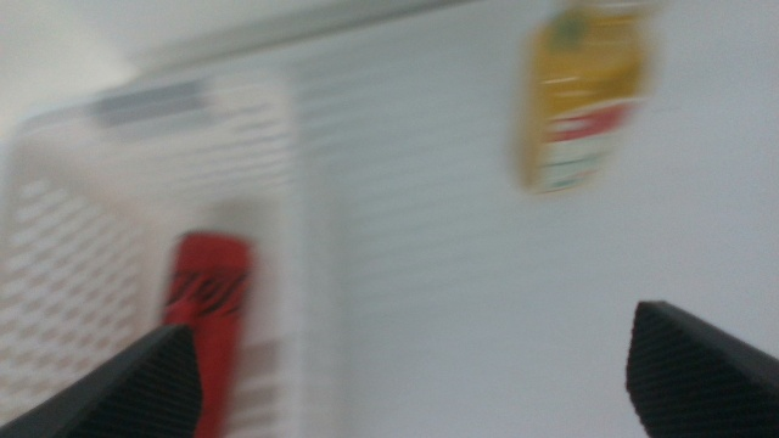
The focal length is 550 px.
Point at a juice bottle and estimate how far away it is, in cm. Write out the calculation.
Position in the image: (584, 97)
Opposite edges: (528, 87), (636, 103)
Apparent size = √((636 − 528)² + (103 − 87)²) = 109 px
Real size ≈ 5.8 cm
Distance from the camera = focal length × real size / apparent size = 550 × 5.8 / 109 = 29.3 cm
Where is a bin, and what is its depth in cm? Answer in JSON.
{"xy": [73, 245], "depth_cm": 36.9}
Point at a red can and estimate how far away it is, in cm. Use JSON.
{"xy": [209, 318], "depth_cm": 37.4}
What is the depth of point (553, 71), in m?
0.29
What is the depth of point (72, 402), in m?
0.09
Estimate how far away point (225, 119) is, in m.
0.35
